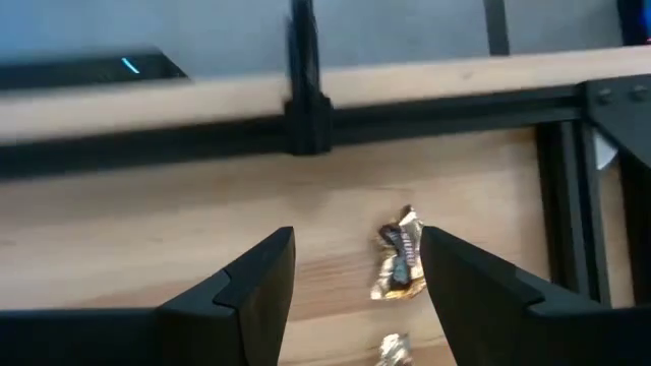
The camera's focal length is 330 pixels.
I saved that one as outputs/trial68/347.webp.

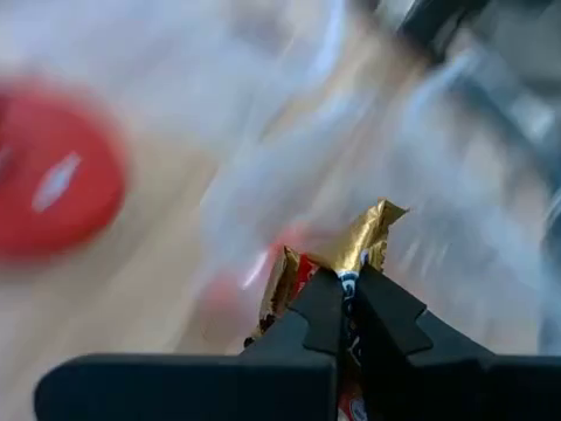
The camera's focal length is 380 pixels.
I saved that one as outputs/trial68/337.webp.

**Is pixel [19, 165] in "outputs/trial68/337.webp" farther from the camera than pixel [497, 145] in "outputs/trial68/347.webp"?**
Yes

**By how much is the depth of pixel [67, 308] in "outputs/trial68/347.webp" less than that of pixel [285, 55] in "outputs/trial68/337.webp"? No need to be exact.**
28cm

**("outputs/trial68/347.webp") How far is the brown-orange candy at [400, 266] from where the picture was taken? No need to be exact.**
Approx. 19cm

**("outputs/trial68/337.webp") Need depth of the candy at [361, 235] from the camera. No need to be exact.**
Approx. 10cm

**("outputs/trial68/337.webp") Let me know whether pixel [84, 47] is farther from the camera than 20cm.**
Yes

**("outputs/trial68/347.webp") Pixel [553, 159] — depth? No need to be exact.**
Approx. 19cm

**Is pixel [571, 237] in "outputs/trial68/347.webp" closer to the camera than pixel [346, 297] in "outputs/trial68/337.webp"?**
No

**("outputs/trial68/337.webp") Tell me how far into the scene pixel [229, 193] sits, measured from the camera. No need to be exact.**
Approx. 35cm

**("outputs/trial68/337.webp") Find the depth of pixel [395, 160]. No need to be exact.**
Approx. 47cm

